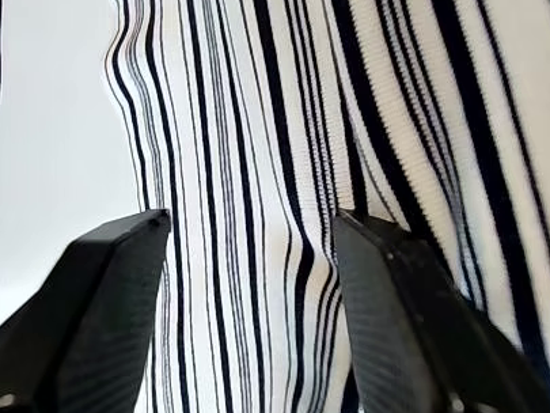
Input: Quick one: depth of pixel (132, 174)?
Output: 176 millimeters.
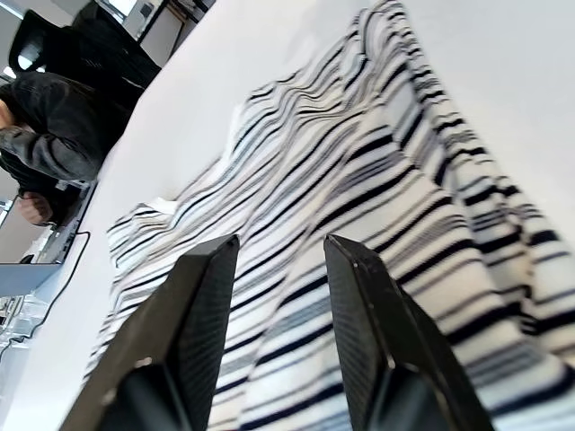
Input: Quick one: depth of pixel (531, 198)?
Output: 98 millimeters.
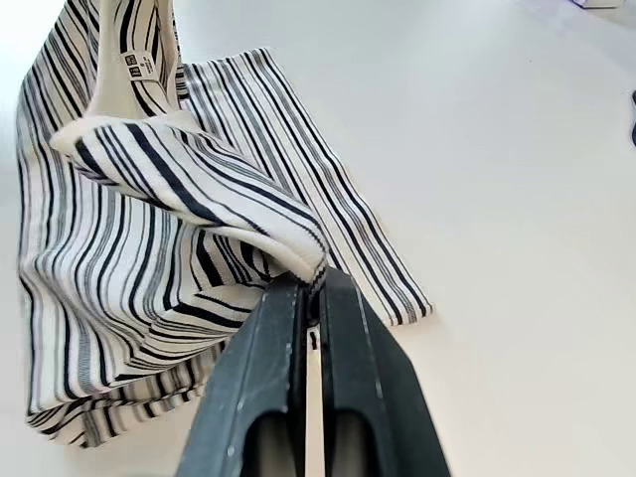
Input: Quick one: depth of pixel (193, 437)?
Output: 57 millimeters.
